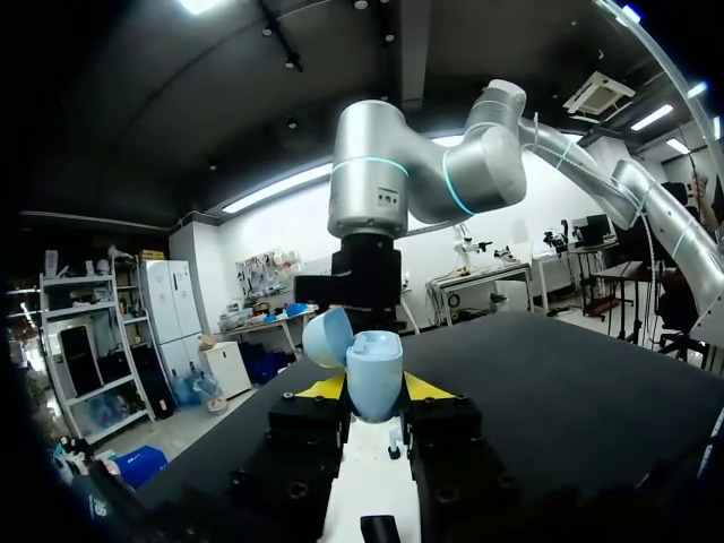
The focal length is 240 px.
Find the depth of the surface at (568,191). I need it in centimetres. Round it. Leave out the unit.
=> 263
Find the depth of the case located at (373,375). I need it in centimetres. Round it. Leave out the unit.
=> 9
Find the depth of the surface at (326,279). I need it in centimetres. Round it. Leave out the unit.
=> 23
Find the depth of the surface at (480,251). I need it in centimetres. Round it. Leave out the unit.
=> 254
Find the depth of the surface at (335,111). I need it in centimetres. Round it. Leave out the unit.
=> 251
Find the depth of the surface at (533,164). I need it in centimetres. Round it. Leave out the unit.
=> 272
